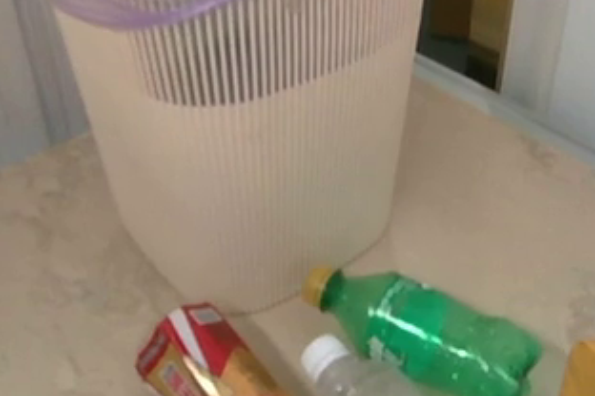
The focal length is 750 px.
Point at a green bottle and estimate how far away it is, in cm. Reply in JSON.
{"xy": [460, 351], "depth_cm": 47.2}
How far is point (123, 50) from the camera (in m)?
0.456
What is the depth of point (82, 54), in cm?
50.9
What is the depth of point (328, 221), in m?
0.541
